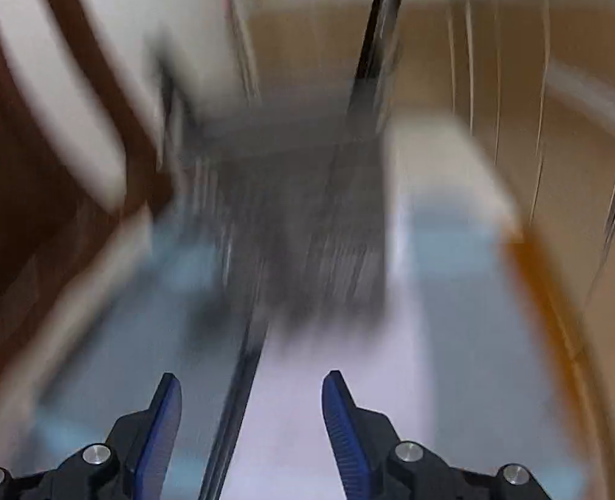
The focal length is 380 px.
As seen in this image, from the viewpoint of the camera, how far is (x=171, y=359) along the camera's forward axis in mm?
259

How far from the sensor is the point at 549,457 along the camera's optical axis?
149 millimetres

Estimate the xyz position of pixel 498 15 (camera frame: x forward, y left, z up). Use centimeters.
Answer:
(99.6, -69.2, 82.6)

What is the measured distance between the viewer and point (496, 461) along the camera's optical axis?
0.16m

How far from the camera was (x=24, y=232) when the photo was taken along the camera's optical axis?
0.22m

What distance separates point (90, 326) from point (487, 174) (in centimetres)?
143.2

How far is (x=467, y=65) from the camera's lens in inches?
60.85

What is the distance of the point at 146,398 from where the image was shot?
9.11 inches

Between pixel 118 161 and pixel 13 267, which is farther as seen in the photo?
pixel 118 161

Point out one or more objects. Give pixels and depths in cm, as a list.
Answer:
- basket [290, 234]: 25.5 cm
- thin dark utensil [224, 471]: 18.4 cm

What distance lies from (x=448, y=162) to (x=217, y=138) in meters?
1.43

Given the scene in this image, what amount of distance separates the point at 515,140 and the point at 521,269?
3.404 feet

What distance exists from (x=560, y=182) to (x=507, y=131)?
1.494 ft

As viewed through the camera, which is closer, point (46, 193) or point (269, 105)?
point (269, 105)

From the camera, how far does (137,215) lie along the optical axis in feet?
1.13

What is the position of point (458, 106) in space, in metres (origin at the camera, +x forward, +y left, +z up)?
(1.894, -0.869, 0.815)

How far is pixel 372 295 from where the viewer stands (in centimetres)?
27.9
